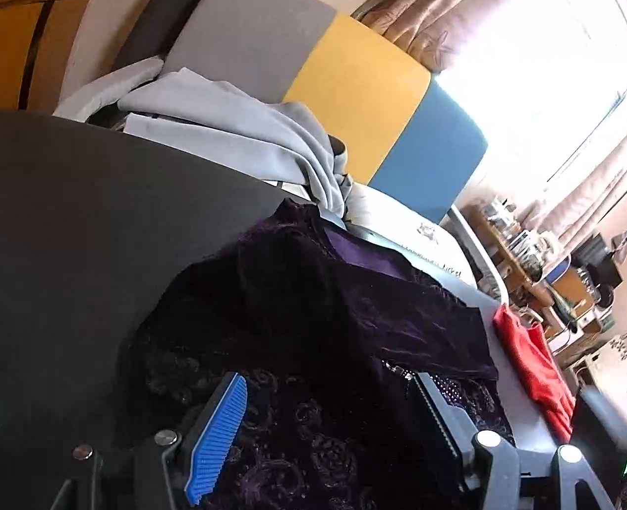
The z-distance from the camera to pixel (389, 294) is 0.364 m.
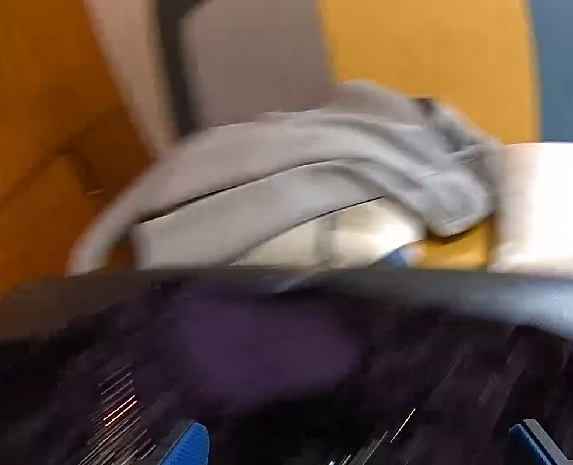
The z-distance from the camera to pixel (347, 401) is 0.180 m.
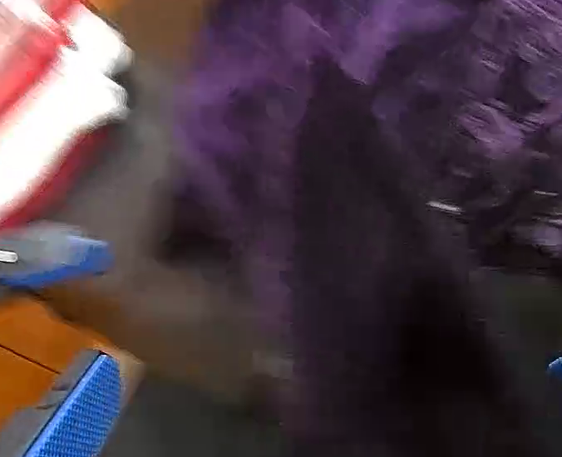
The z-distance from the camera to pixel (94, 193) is 0.490 m.
